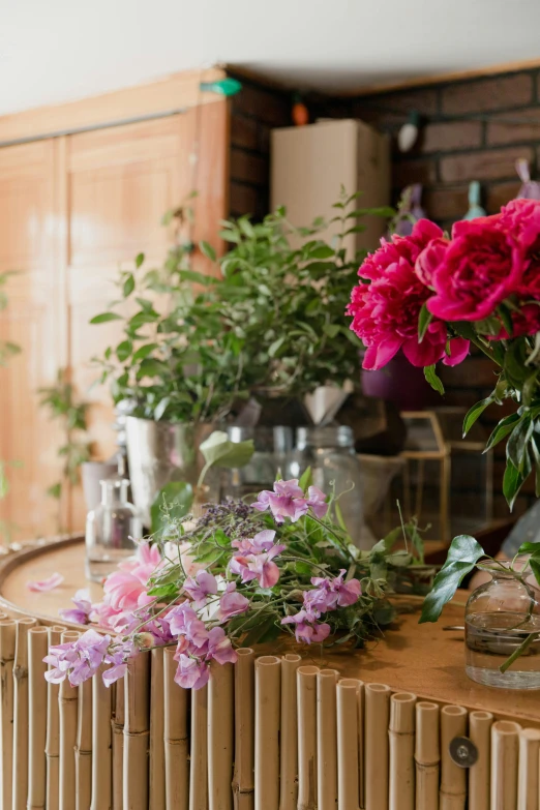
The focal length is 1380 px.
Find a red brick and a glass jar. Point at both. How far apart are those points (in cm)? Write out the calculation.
Red brick: pixel (487, 94), depth ≈ 321.8 cm
Glass jar: pixel (334, 473), depth ≈ 180.7 cm
Difference across the image ≈ 91.4 cm
Depth difference = 321.8 − 180.7 = 141.1 cm
Straight-line distance = √(difference across the image² + depth difference²) = √(91.4² + 141.1²) = 168.1 cm
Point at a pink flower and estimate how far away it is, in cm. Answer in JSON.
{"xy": [471, 271], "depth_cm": 121.7}
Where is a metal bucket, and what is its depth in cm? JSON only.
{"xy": [161, 457], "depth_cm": 182.4}
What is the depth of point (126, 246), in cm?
343.9
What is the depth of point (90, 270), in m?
3.54
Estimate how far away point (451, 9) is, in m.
2.70
